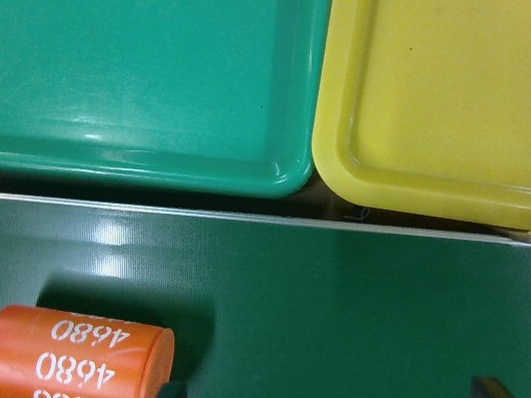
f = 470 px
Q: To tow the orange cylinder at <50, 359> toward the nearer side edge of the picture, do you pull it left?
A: yes
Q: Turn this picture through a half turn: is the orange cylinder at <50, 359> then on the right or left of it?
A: right
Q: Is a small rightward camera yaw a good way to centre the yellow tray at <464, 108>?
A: yes
